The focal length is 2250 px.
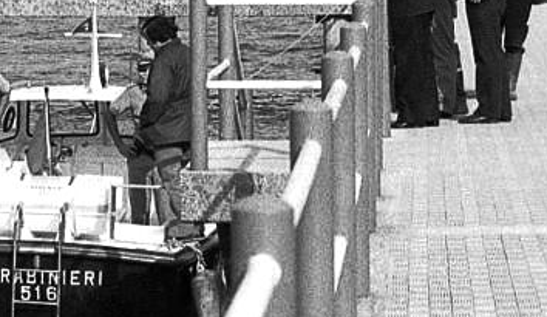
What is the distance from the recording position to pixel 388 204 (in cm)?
1187

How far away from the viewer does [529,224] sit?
11.3 metres

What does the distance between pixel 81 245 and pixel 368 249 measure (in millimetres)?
7955

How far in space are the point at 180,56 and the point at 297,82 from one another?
135 inches

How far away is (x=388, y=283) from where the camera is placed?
9.67 metres

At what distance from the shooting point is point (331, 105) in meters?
7.16

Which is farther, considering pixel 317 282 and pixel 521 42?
pixel 521 42

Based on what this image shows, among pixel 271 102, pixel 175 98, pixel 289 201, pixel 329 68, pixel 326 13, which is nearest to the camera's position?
pixel 289 201

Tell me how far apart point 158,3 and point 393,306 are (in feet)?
72.6

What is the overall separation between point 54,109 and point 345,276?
3488 centimetres

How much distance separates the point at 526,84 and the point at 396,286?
985cm

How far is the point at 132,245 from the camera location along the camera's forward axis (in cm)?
1740

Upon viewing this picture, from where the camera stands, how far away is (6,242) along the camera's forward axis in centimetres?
1733

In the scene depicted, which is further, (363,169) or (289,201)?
(363,169)

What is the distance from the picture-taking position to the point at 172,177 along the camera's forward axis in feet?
53.4

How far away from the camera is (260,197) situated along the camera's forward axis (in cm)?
447

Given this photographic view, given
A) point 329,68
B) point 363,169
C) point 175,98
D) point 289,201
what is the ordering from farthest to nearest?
1. point 175,98
2. point 363,169
3. point 329,68
4. point 289,201

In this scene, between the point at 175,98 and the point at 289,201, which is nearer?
the point at 289,201

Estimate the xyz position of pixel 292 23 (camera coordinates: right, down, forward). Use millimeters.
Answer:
(603, -4194, 70097)

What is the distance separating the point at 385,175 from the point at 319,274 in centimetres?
717

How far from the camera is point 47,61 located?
5505 cm

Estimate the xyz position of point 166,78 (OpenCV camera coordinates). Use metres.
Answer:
(-0.76, -0.57, 15.86)

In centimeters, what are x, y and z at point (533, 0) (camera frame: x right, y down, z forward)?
(195, -118, 1688)
